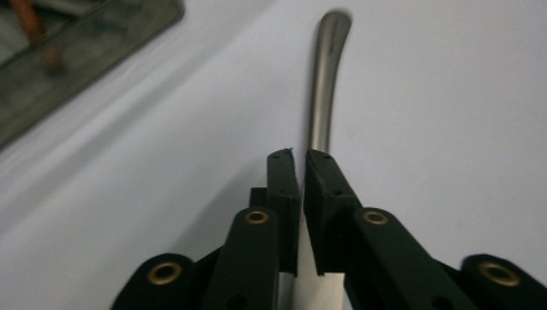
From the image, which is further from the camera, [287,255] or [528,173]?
[528,173]

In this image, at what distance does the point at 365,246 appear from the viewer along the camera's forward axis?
0.206 feet

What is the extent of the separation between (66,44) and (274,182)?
4.24 inches

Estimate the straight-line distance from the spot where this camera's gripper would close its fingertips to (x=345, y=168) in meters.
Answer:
0.031

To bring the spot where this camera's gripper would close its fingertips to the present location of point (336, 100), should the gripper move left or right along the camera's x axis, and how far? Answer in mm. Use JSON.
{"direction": "right", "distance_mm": 23}

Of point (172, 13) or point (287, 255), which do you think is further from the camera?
point (172, 13)

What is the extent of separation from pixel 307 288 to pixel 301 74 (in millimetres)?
107

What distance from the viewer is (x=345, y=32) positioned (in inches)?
6.52

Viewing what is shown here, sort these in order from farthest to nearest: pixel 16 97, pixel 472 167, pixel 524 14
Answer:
pixel 524 14
pixel 472 167
pixel 16 97

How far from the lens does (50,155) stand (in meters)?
0.124

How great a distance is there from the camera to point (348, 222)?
7.3cm

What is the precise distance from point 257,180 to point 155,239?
4.9cm

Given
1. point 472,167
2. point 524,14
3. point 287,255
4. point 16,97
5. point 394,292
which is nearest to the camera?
point 394,292

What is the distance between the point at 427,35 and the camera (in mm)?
173

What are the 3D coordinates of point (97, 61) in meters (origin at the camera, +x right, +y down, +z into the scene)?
(-0.084, -0.045, 0.133)

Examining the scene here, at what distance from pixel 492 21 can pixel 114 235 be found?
25.2cm

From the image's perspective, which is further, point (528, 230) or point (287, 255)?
point (528, 230)

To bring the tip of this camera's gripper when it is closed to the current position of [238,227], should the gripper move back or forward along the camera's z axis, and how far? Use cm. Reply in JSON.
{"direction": "back", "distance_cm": 4.7}

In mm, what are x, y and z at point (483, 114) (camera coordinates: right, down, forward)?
(115, -22, 152)

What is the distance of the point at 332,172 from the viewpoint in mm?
88

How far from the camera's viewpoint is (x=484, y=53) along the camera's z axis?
17.1 cm

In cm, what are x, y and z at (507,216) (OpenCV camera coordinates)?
(10.9, 2.9, 12.9)

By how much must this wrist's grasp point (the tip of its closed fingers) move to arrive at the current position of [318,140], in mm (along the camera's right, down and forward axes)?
(12, -15, 22)

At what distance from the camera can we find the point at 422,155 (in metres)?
0.139

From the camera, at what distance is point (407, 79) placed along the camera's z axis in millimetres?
158

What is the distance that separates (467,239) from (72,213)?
17.0 cm

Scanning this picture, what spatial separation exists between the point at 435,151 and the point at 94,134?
0.165 meters
